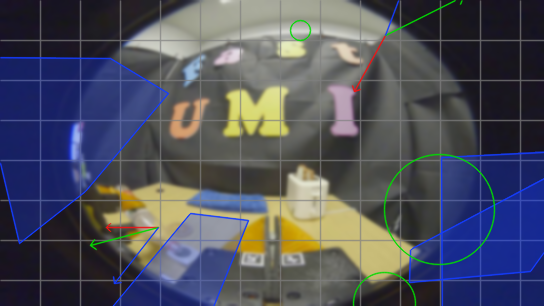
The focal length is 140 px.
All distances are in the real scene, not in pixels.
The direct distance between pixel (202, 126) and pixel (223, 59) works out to 25.3 inches.
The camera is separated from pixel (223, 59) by 28.9 inches.
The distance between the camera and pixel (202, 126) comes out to 27.2 inches.
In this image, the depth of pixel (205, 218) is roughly 15.7 inches.
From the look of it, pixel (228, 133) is 26.6 inches from the camera.
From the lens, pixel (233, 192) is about 26.6 inches away.
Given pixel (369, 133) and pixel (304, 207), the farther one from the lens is pixel (369, 133).
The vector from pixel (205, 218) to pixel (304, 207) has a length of 13.8 inches.
